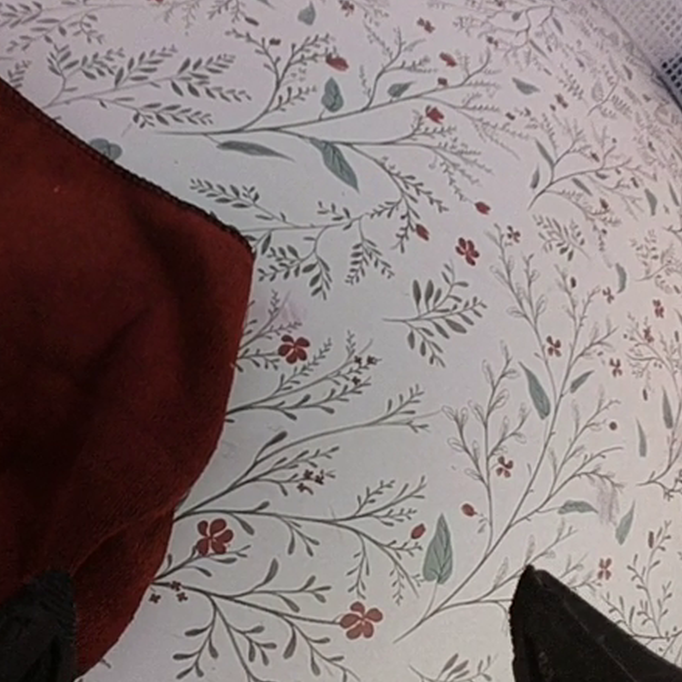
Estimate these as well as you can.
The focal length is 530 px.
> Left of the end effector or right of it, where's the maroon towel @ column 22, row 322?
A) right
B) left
B
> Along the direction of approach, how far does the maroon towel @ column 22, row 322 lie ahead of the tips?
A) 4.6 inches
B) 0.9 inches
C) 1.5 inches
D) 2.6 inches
A
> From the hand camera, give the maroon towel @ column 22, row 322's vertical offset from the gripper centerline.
0.4 inches up
